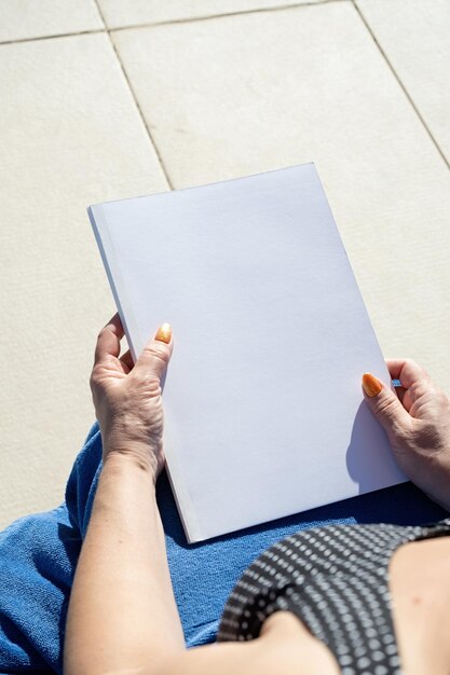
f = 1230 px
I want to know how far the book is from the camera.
~984 mm
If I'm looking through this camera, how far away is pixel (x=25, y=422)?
~1257 mm
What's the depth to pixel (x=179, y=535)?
~951 mm
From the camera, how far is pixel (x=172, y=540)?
~948 mm
